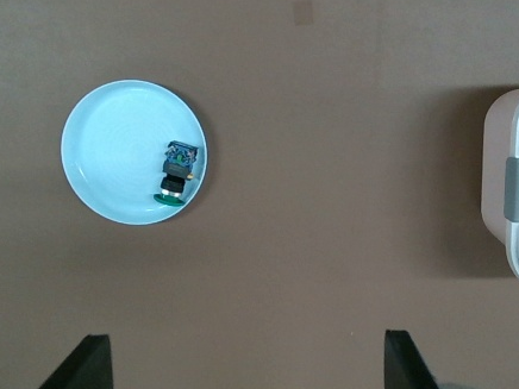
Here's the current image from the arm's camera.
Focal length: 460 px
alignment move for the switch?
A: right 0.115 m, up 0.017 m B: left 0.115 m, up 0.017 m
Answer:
B
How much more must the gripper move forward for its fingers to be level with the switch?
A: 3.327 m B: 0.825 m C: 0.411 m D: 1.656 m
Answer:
C
